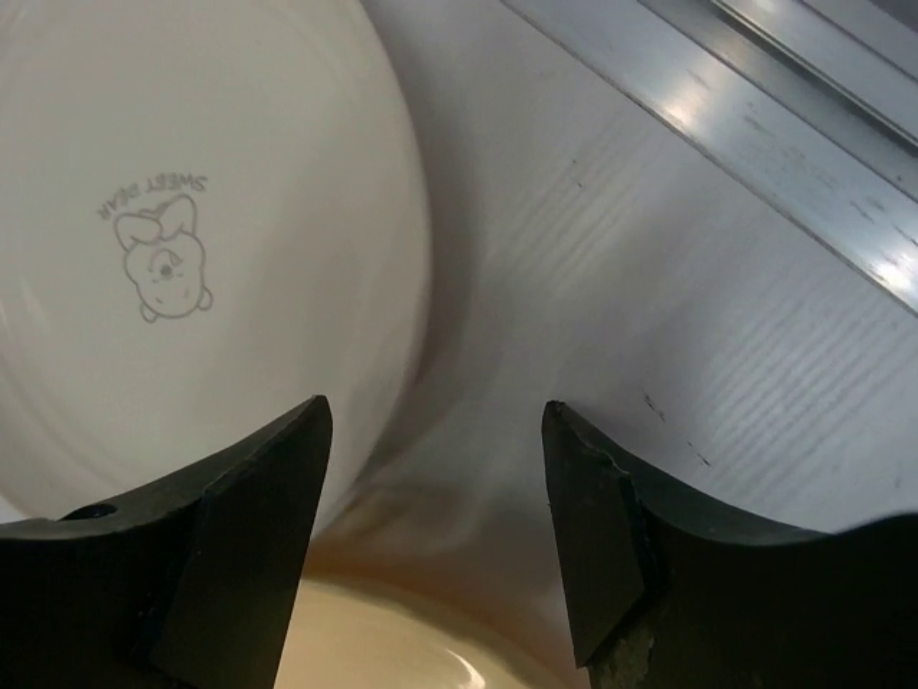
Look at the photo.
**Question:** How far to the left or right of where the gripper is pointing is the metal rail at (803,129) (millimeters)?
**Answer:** Right 82 millimeters

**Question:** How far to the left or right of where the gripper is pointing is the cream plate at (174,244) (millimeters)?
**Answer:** Left 86 millimeters

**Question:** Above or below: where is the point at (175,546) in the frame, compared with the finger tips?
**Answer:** Below

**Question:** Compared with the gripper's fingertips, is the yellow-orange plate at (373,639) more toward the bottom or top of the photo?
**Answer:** Bottom

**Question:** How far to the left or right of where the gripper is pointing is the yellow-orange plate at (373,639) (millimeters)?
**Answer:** Left 20 millimeters

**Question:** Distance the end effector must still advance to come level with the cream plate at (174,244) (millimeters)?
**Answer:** Approx. 58 millimeters

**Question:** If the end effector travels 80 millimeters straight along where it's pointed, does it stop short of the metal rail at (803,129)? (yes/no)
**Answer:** No

